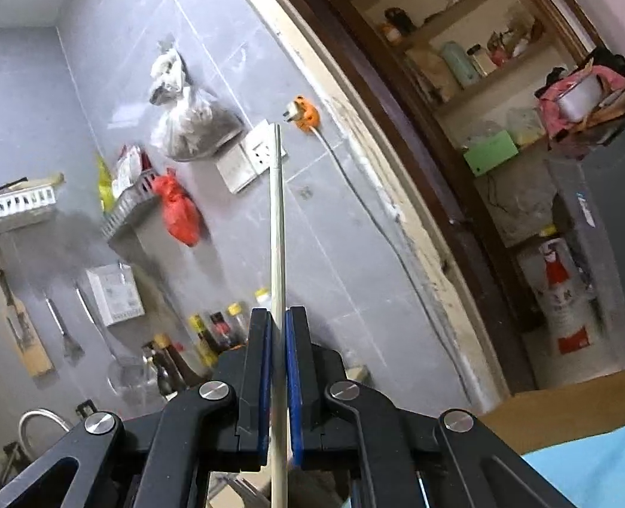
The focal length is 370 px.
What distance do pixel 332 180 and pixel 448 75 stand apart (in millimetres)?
1362

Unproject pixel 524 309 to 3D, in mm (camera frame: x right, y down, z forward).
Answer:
(1130, 313, 1712)

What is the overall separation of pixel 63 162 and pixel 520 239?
1.990m

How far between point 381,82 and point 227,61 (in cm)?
69.2

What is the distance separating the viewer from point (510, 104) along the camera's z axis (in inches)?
60.96

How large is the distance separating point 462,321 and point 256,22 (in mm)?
718

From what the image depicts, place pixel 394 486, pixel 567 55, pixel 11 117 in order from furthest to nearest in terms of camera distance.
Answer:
pixel 567 55 → pixel 11 117 → pixel 394 486

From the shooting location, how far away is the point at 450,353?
66.8cm

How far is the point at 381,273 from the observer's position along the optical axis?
691mm

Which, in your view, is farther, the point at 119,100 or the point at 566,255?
the point at 566,255

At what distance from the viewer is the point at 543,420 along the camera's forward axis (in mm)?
294

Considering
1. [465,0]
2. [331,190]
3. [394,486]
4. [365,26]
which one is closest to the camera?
[394,486]

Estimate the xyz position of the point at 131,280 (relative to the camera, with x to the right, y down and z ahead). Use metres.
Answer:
(-0.493, 0.080, 0.925)

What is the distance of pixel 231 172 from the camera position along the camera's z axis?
0.782m

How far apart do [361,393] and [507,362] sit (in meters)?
0.810

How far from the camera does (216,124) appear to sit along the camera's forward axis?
0.699 metres

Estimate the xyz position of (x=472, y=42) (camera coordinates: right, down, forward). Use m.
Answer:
(0.855, -1.051, 1.532)

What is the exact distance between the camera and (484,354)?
25.64 inches

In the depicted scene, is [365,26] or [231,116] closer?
[231,116]

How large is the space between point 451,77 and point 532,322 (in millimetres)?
1339

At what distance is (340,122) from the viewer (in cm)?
64.3

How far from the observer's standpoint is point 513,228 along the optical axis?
5.481 feet

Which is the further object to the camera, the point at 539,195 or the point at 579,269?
the point at 539,195
